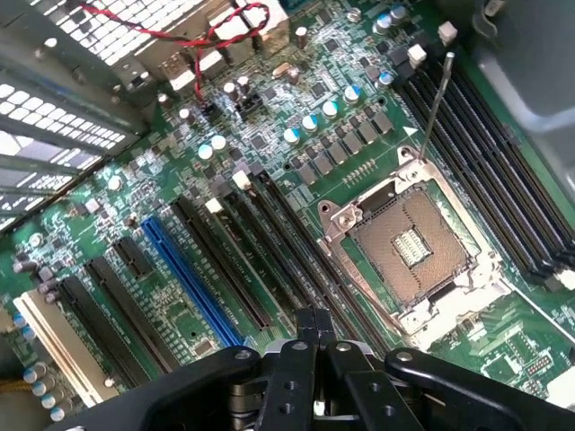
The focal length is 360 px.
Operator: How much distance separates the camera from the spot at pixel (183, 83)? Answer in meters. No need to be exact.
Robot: Depth: 0.19 m.
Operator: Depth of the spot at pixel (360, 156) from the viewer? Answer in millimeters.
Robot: It's roughly 205 mm from the lens.
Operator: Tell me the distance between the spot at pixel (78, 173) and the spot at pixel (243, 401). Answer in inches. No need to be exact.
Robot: The distance is about 7 in.
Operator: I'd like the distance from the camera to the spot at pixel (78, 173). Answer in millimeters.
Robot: Close to 201 mm.
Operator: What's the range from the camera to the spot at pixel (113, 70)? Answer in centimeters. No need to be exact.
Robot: Roughly 17 cm.
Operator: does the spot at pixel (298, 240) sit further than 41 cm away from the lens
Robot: no
